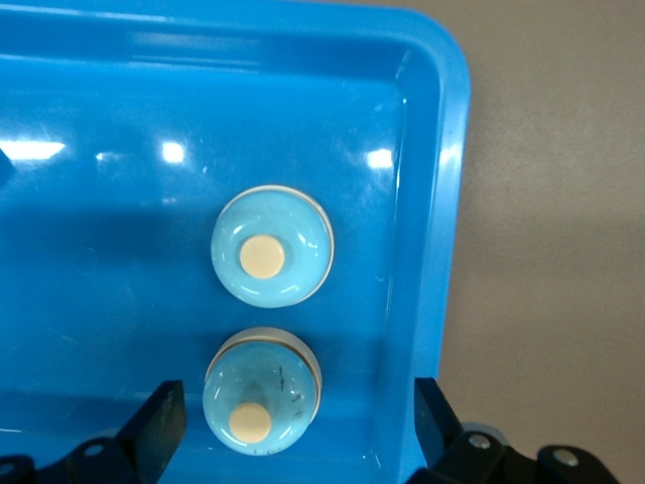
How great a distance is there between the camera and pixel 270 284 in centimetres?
18.2

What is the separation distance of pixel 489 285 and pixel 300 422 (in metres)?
0.13

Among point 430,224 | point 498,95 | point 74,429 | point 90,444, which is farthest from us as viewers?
point 74,429

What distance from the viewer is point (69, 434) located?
0.23 metres

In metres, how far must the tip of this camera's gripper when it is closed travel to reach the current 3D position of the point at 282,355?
0.04

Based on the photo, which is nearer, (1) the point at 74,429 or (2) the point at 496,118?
(2) the point at 496,118

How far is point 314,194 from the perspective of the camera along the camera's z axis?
21.3 cm

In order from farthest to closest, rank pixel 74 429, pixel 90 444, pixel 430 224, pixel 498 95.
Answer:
1. pixel 74 429
2. pixel 498 95
3. pixel 430 224
4. pixel 90 444

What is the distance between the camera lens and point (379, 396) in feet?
0.73

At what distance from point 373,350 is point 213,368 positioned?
8.8 centimetres

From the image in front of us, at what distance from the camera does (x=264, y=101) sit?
0.679ft

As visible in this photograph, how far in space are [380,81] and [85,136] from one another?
162 mm

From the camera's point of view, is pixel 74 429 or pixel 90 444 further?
pixel 74 429

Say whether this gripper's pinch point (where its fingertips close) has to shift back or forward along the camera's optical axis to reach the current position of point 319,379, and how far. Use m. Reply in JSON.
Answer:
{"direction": "forward", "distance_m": 0.054}

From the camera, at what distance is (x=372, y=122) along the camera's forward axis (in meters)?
0.21

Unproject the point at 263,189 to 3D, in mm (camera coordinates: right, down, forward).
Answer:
(-31, -28, 199)

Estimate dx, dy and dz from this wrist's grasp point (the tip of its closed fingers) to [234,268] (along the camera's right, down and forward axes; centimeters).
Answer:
(-3.1, -4.8, 1.8)

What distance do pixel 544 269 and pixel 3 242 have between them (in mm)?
306

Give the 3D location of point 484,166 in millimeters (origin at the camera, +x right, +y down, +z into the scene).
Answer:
(87, -42, 211)

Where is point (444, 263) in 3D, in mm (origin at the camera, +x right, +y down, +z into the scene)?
(58, 10, 187)

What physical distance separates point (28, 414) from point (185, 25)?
240 millimetres

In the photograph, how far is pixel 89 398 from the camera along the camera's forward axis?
0.23m

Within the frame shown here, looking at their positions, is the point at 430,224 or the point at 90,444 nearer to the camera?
the point at 90,444

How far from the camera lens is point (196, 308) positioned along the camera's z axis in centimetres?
22.3

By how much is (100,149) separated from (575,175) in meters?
0.26

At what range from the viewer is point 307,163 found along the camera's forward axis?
21.1cm

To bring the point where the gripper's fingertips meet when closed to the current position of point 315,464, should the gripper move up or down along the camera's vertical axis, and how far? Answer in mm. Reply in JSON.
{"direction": "down", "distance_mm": 69}
